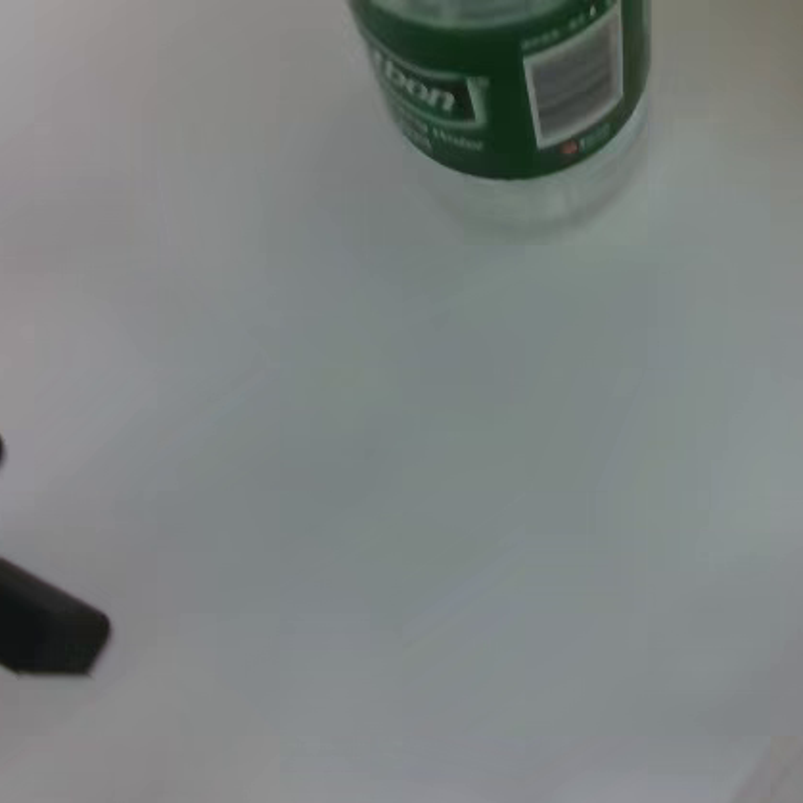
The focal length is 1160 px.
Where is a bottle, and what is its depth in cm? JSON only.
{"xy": [518, 96], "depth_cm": 21.7}
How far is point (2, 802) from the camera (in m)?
0.246
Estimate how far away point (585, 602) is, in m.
0.247
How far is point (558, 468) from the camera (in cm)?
25.5
